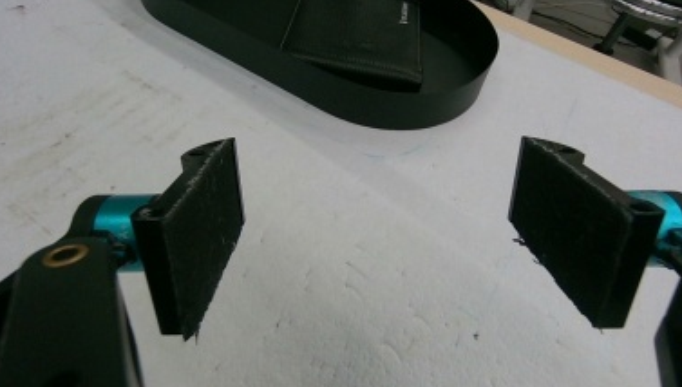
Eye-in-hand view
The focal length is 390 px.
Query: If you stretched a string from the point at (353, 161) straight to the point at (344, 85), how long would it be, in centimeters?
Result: about 4.5 cm
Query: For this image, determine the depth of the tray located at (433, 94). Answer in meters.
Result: about 0.227 m
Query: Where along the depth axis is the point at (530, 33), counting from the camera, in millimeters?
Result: about 369 mm
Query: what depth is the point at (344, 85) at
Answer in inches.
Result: about 9.0 in
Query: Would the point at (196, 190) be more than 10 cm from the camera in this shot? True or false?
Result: false
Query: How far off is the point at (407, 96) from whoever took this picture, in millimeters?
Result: about 225 mm
